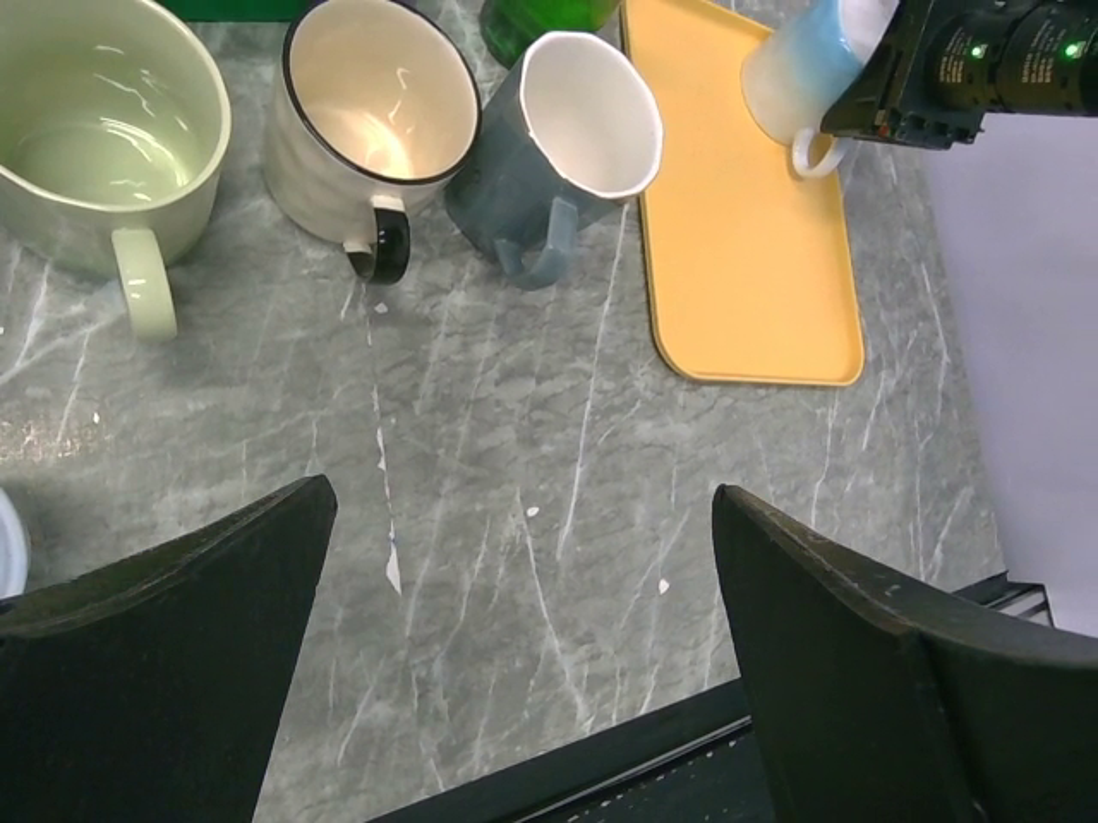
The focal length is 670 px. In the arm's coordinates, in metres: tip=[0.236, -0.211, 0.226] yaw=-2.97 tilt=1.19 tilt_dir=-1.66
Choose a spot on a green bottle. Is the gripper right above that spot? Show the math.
Green bottle: at (512, 24)
Spot straight below the gripper: (299, 533)
Offset right in the picture ≈ 0.083 m
Offset up in the picture ≈ 0.303 m
Picture right, in the arm's axes = (cos(yaw), sin(yaw)) = (cos(-2.97), sin(-2.97)) = (-0.985, -0.171)
Picture up, in the arm's axes = (-sin(yaw), cos(yaw)) = (0.171, -0.985)
Move = offset right * picture right + offset up * picture up = 0.083 * (-0.985, -0.171) + 0.303 * (0.171, -0.985) = (-0.030, -0.313) m
New position = tip + move = (0.236, -0.211) + (-0.030, -0.313) = (0.206, -0.524) m
Distance to move = sqrt((-0.030)^2 + (-0.313)^2) = 0.314 m
Lined up (within 0.02 m)? 0.314 >= 0.02, so no
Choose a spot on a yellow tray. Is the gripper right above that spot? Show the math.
Yellow tray: at (752, 295)
Spot straight below the gripper: (299, 533)
Offset right in the picture ≈ 0.313 m
Offset up in the picture ≈ 0.193 m
Picture right, in the arm's axes = (cos(yaw), sin(yaw)) = (cos(-2.97), sin(-2.97)) = (-0.985, -0.171)
Picture up, in the arm's axes = (-sin(yaw), cos(yaw)) = (0.171, -0.985)
Move = offset right * picture right + offset up * picture up = 0.313 * (-0.985, -0.171) + 0.193 * (0.171, -0.985) = (-0.275, -0.244) m
New position = tip + move = (0.236, -0.211) + (-0.275, -0.244) = (-0.039, -0.455) m
Distance to move = sqrt((-0.275)^2 + (-0.244)^2) = 0.368 m
Lined up (within 0.02 m)? 0.368 >= 0.02, so no
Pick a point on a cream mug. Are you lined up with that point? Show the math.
Cream mug: at (374, 107)
Spot straight below the gripper: (299, 533)
Offset right in the picture ≈ 0.010 m
Offset up in the picture ≈ 0.225 m
Picture right, in the arm's axes = (cos(yaw), sin(yaw)) = (cos(-2.97), sin(-2.97)) = (-0.985, -0.171)
Picture up, in the arm's axes = (-sin(yaw), cos(yaw)) = (0.171, -0.985)
Move = offset right * picture right + offset up * picture up = 0.010 * (-0.985, -0.171) + 0.225 * (0.171, -0.985) = (0.029, -0.223) m
New position = tip + move = (0.236, -0.211) + (0.029, -0.223) = (0.265, -0.434) m
Distance to move = sqrt(0.029^2 + (-0.223)^2) = 0.225 m
Lined up (within 0.02 m)? 0.225 >= 0.02, so no
